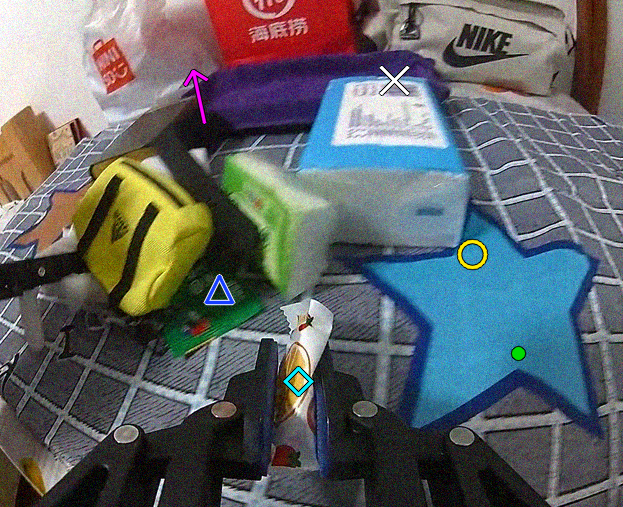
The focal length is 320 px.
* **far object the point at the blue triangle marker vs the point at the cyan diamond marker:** the point at the blue triangle marker
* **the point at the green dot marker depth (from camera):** 0.121 metres
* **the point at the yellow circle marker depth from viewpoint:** 0.171 metres
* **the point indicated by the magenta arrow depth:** 0.457 metres
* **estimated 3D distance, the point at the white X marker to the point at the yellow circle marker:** 0.160 metres
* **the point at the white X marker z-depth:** 0.233 metres
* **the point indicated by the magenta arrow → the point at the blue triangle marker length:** 0.465 metres
